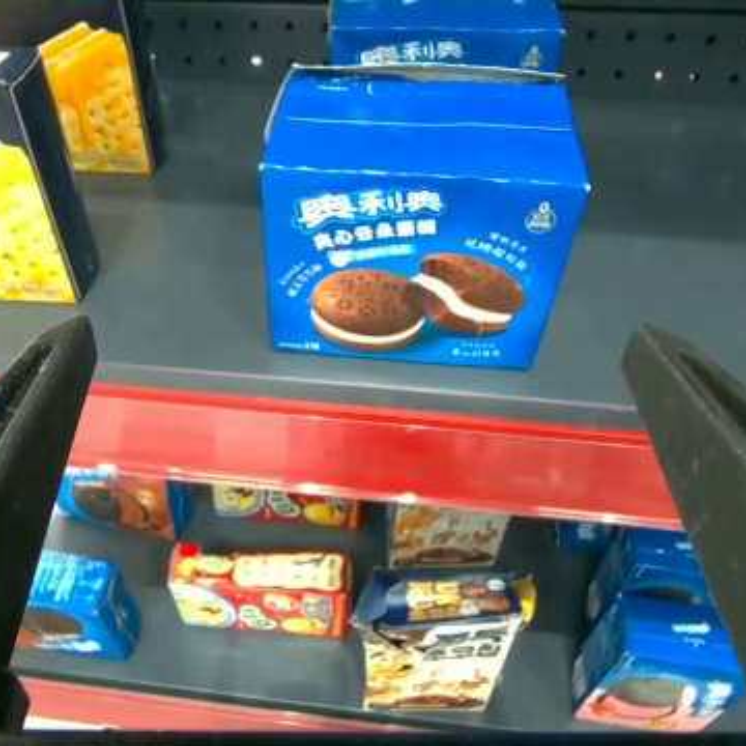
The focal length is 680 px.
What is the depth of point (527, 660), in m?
0.57
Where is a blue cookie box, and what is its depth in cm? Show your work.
Pixel: (434, 162)
Endpoints: (263, 202), (577, 225)
Apparent size = √((577 - 263)² + (225 - 202)²) = 315 px
Real size ≈ 10.2 cm
Distance from the camera = focal length · real size / apparent size = 680 · 10.2 / 315 = 22.0 cm
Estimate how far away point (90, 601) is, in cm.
51.6
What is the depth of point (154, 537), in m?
0.64
